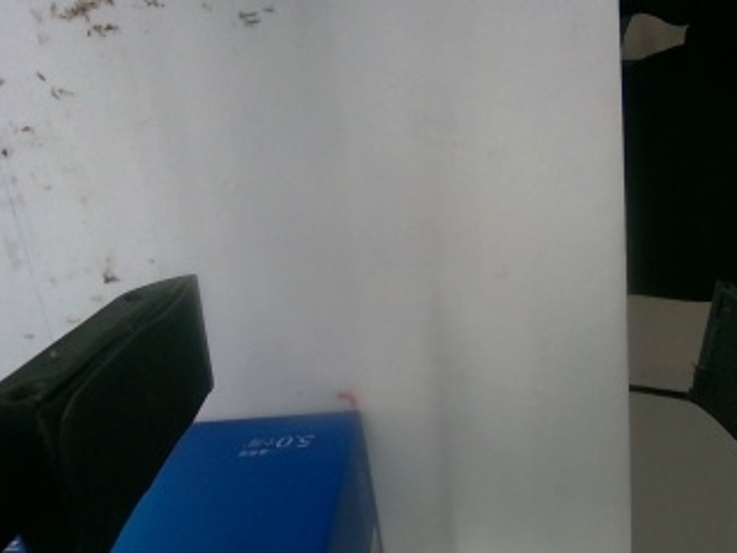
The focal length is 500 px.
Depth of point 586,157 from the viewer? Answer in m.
Around 0.225 metres.

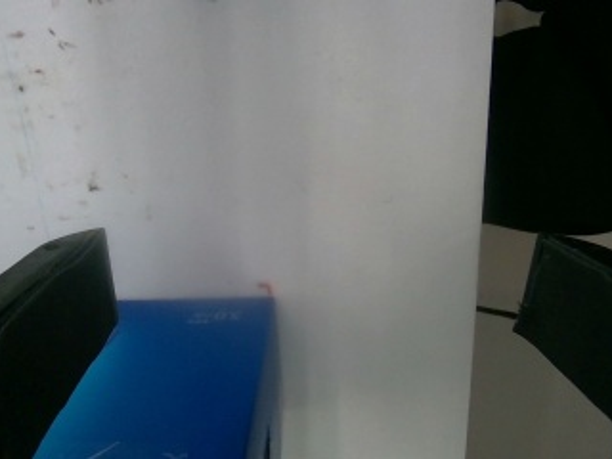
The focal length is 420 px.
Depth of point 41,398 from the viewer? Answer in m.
Around 0.065 metres.

